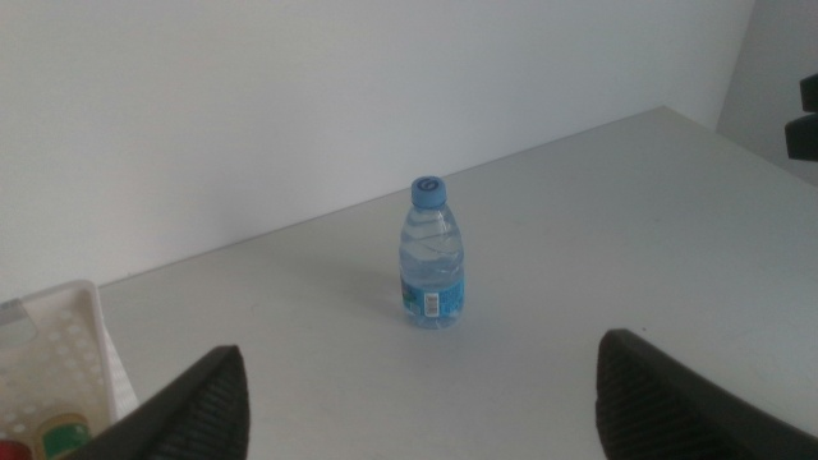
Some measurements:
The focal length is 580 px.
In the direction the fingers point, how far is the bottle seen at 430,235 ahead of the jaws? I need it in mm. The gripper's remaining advance to be level with the bottle seen at 430,235 is 392 millimeters.
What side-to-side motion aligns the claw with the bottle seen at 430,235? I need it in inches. The arm's lateral step to align the jaws with the bottle seen at 430,235 is 0.6 inches to the right.
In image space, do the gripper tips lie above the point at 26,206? No.
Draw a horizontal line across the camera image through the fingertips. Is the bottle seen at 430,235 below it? No.
